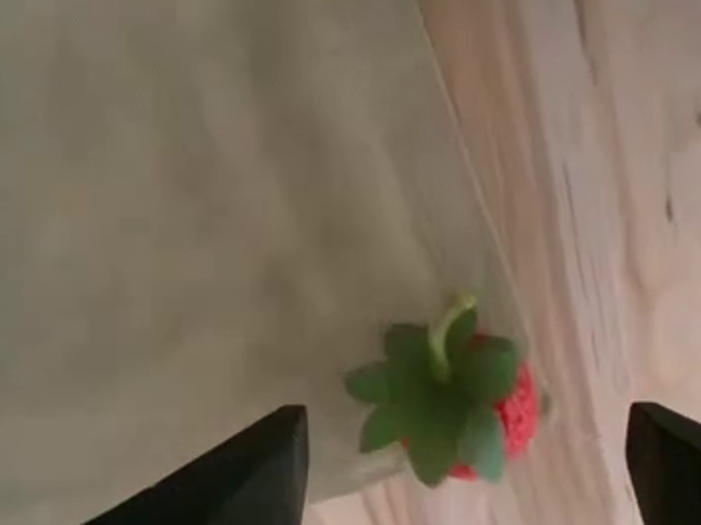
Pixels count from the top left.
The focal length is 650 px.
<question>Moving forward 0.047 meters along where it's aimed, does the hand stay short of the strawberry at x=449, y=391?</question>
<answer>no</answer>
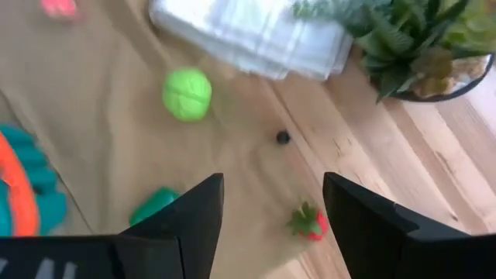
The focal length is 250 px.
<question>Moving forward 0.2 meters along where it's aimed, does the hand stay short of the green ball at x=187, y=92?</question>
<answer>no</answer>
